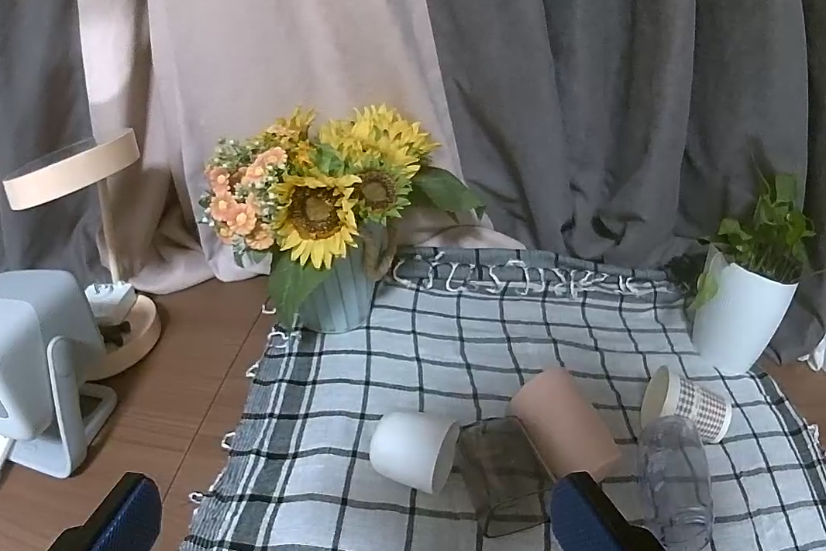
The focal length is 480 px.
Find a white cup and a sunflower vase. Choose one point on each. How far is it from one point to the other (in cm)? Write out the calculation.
White cup: at (412, 451), depth ~ 38.9 cm
Sunflower vase: at (335, 296), depth ~ 58.3 cm
Difference in the image plane ~ 16.4 cm
Depth difference = 58.3 - 38.9 = 19.4 cm
Straight-line distance = sqrt(difference in the image plane**2 + depth difference**2) = sqrt(16.4**2 + 19.4**2) = 25.4 cm
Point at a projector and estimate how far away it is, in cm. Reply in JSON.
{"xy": [13, 358], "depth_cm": 35.0}
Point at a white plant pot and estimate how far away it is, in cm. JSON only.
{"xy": [741, 311], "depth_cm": 44.9}
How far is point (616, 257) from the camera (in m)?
0.642
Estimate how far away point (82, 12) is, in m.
0.471
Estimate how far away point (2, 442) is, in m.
0.444
